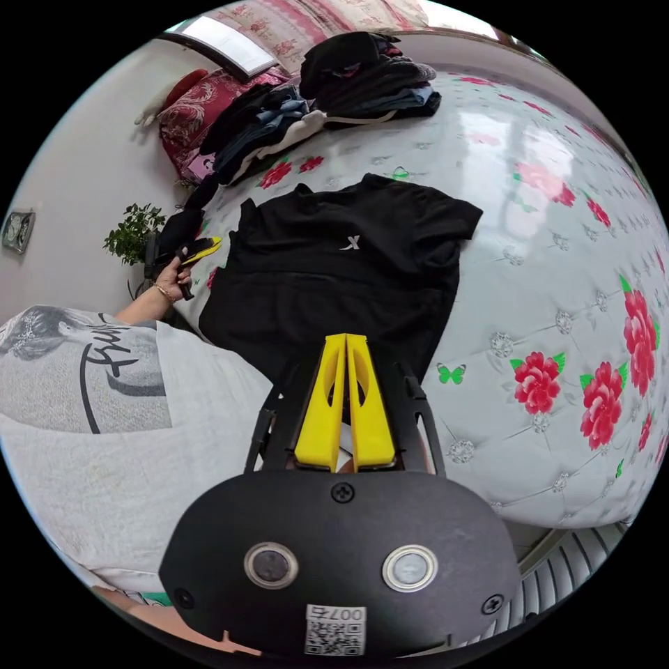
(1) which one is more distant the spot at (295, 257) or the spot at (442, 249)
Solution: Between the spot at (295, 257) and the spot at (442, 249), the one lying at greater depth is the spot at (295, 257).
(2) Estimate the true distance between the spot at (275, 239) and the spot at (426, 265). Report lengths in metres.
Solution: Straight-line distance, the spot at (275, 239) to the spot at (426, 265): 0.411m.
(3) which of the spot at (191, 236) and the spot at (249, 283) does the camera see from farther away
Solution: Of the two, the spot at (191, 236) and the spot at (249, 283), the farther is the spot at (191, 236).
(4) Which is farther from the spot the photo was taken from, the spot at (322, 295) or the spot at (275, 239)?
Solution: Out of the spot at (322, 295) and the spot at (275, 239), the one further from the camera is the spot at (275, 239).
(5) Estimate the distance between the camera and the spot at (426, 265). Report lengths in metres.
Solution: In camera coordinates, the spot at (426, 265) has a depth of 0.294m.
